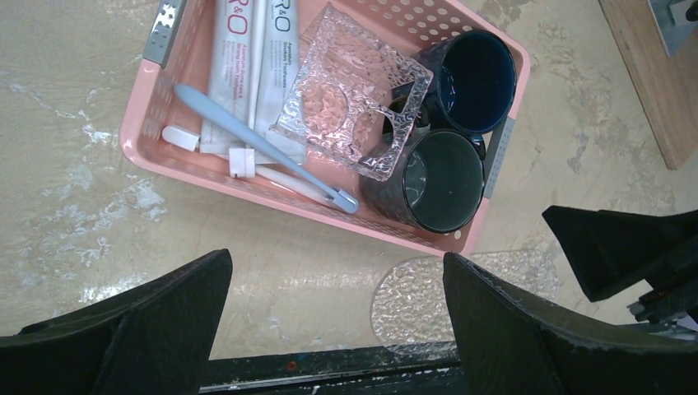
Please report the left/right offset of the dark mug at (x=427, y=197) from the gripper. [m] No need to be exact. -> right: 0.08 metres
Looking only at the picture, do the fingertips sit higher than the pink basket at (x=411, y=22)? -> no
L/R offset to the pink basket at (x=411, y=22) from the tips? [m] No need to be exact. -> right: 0.06 metres
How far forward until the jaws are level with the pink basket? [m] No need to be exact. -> about 0.27 metres
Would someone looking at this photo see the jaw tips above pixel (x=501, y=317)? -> yes
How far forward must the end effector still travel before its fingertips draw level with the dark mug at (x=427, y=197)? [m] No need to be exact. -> about 0.17 metres
